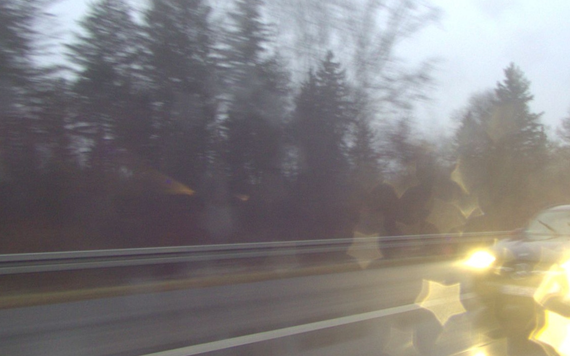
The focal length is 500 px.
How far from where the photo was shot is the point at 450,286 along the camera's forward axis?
9.40 m

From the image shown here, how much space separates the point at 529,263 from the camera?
21.9 feet

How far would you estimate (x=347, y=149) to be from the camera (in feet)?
127

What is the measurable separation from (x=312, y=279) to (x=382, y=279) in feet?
5.12

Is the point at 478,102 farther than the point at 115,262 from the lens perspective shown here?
Yes

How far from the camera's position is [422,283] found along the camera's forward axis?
9905mm

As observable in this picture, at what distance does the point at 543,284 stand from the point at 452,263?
704cm

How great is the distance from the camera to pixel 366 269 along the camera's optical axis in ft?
39.5

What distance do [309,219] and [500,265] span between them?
37.2 ft

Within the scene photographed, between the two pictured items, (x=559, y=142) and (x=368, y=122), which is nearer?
(x=368, y=122)

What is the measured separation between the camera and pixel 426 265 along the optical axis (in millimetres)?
13012

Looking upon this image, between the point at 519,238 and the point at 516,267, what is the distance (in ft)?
1.32

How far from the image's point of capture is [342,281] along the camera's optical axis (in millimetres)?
9907

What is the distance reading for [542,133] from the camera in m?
29.5

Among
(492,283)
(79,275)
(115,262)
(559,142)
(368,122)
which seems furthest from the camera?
(559,142)

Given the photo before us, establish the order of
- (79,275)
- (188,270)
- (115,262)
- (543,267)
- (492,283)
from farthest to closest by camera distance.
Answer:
(188,270), (79,275), (115,262), (492,283), (543,267)

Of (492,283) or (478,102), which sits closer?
(492,283)

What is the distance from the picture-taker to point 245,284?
9892mm

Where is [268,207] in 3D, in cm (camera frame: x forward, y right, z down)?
(3451, -110, 200)

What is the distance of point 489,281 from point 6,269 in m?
7.38

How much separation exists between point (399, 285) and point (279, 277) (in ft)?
8.46

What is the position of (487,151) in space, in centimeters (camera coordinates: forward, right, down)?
(2943, 1220, -152)

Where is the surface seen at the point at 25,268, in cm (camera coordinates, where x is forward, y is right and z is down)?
(821, -417, 142)
